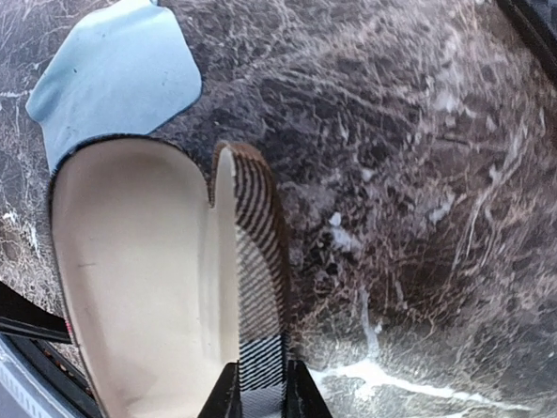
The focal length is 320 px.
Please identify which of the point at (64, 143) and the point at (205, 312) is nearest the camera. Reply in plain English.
I'd say the point at (205, 312).

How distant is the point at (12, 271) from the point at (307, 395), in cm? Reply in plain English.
Close to 28.9 cm.

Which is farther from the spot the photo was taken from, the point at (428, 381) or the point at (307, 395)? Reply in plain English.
The more distant is the point at (428, 381).

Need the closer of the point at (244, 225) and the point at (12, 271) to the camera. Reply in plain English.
The point at (244, 225), by the look of it.

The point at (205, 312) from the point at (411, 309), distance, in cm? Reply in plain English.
Best guess: 9.2 cm.

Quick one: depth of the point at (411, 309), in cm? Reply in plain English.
It's roughly 13.5 cm from the lens.

